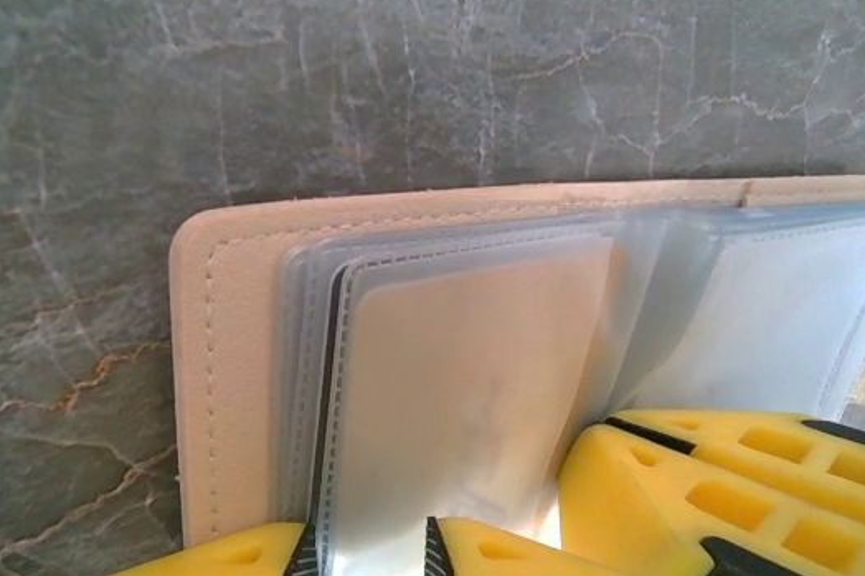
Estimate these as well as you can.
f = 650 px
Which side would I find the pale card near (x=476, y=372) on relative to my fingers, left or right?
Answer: Right
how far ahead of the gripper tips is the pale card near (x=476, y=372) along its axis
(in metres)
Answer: Roughly 0.016 metres
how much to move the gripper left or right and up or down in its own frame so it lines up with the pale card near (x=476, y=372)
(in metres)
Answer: Right by 0.016 metres; up by 0.020 metres
